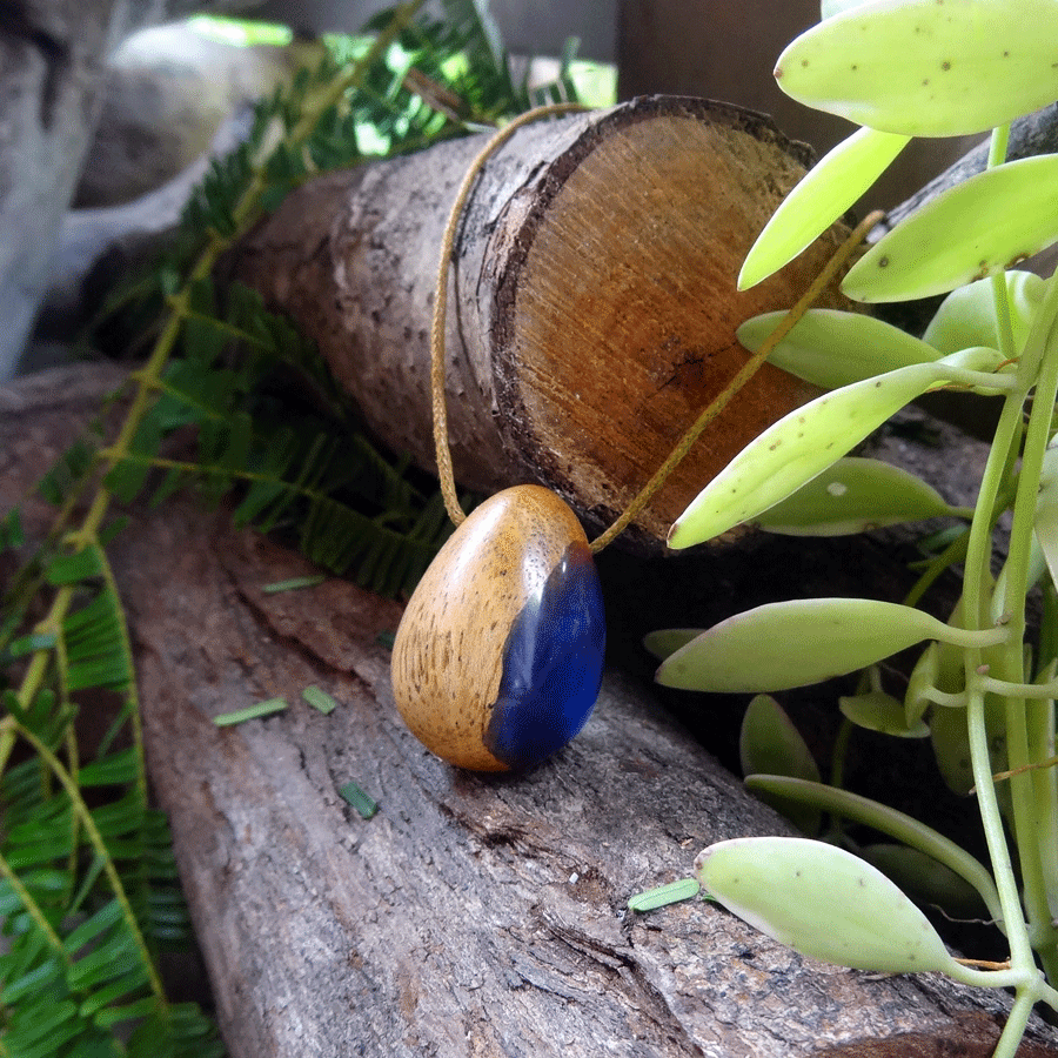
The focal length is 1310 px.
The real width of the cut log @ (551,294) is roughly 2 in.
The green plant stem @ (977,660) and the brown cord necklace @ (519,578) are 2 in apart.
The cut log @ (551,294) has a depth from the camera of 7 in.
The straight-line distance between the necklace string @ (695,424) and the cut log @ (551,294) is 1 in.
